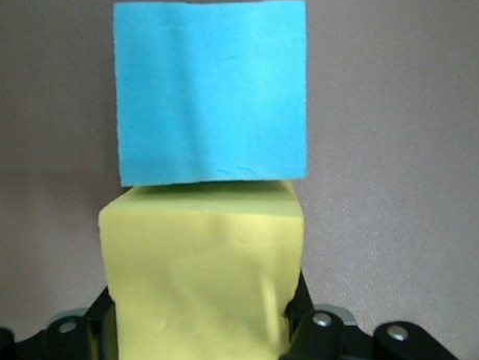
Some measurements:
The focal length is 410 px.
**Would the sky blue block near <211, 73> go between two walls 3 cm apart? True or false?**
False.

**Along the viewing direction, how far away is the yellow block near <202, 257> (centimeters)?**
Approx. 12.8 cm.

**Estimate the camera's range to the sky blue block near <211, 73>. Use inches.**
Approx. 5.2 in.

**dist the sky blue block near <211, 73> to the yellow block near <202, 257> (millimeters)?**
Approx. 59 mm.

